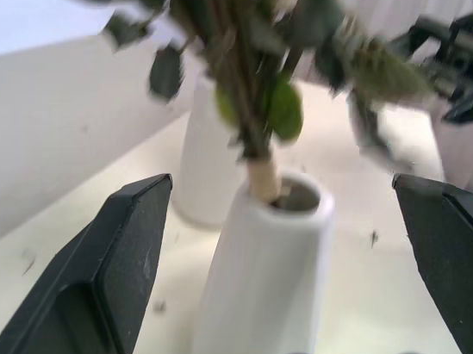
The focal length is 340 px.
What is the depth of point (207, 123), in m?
0.273
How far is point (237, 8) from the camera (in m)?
0.088
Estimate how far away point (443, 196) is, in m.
0.077
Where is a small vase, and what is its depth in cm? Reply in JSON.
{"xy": [261, 301], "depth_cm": 14.7}
